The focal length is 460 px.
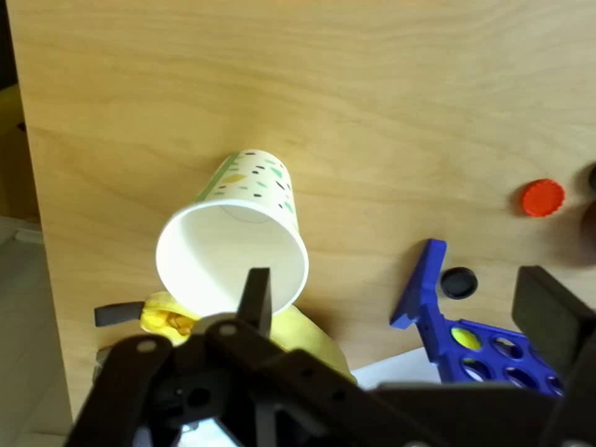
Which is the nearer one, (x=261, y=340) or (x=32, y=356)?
(x=261, y=340)

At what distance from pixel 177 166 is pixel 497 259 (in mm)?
279

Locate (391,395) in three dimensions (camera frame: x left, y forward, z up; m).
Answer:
(-0.019, 0.094, -0.036)

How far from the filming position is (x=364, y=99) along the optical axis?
32.4cm

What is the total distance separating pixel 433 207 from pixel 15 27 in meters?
0.326

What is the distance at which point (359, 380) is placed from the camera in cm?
46.6

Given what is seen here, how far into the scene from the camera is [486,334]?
14.26 inches

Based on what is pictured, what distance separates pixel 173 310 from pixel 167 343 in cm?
25.1

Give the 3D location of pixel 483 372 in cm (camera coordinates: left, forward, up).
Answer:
(-13.6, 33.1, -11.0)

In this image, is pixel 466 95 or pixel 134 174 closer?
pixel 466 95

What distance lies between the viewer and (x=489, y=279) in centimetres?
40.2

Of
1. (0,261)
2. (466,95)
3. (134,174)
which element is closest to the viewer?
(466,95)

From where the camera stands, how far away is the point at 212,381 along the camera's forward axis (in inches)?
4.48

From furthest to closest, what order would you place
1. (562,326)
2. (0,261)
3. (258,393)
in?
(0,261) → (562,326) → (258,393)

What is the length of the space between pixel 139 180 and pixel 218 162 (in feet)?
0.217

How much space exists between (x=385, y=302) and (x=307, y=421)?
0.349 m

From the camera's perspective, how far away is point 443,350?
33.4cm

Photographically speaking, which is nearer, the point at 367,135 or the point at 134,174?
the point at 367,135

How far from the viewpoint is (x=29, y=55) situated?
320 millimetres

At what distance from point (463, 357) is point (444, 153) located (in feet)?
0.503

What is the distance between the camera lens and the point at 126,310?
13.29 inches

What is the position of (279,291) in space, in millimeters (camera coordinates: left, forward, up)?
(12, 294, -44)

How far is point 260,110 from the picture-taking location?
0.331 meters
